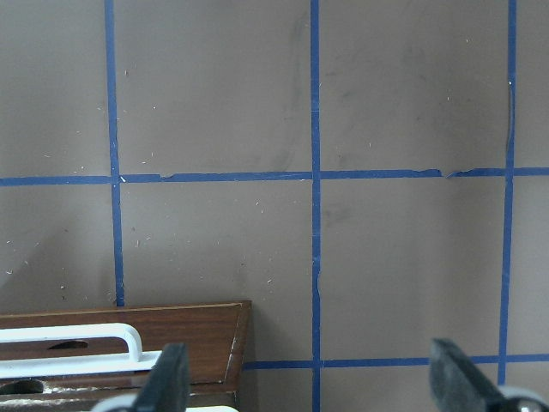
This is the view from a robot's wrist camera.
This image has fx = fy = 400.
Determine the axial distance between the fingertips and the white bar handle seen at [123, 330]. Measure in cm. Reply in plain English. Answer: Approx. 19.2 centimeters.
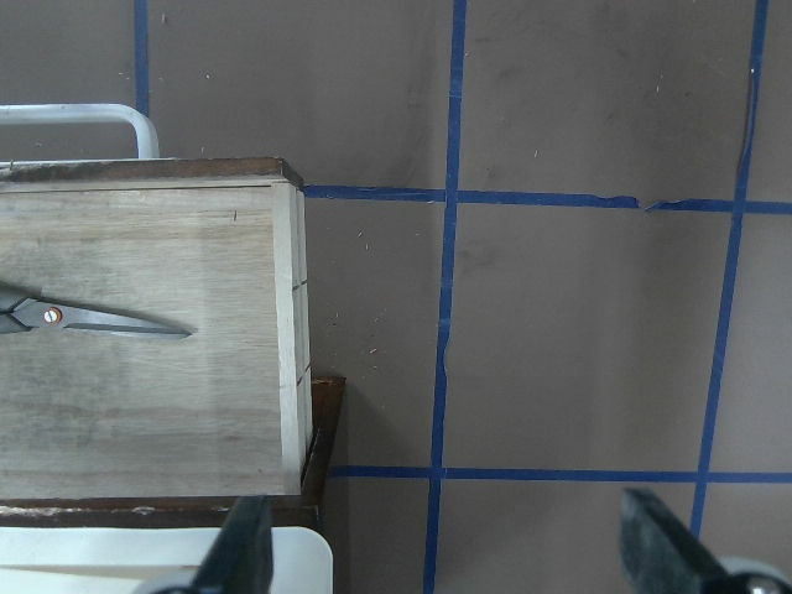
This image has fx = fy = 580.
Determine the axial distance between the fingertips and the white bar handle seen at [58, 111]. Measure in cm. Reply in plain English. Answer: Approx. 15.8 centimeters.
